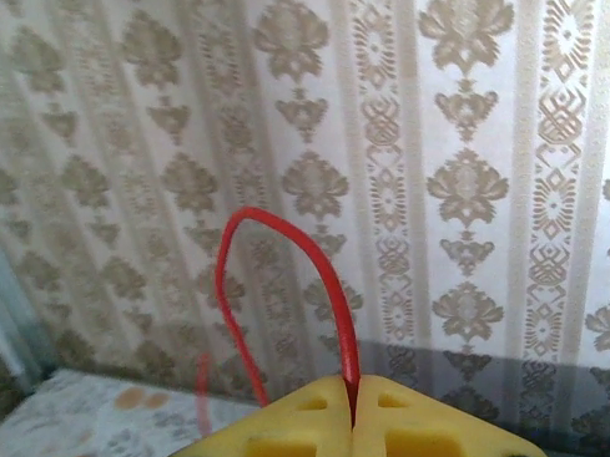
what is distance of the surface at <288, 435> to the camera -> Around 71 millimetres.
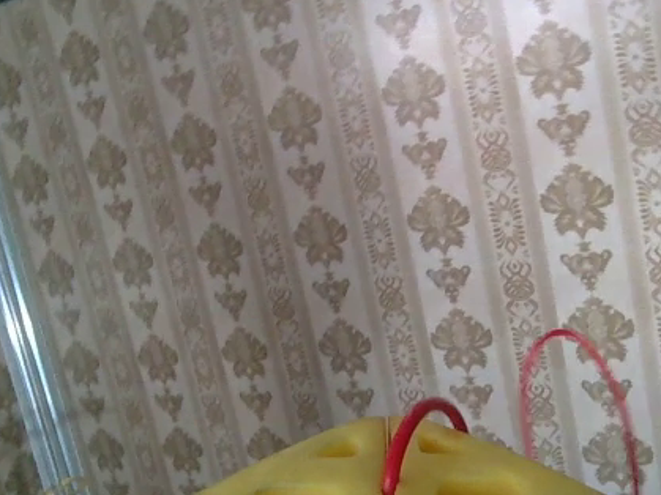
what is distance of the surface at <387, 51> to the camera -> Around 621 millimetres.
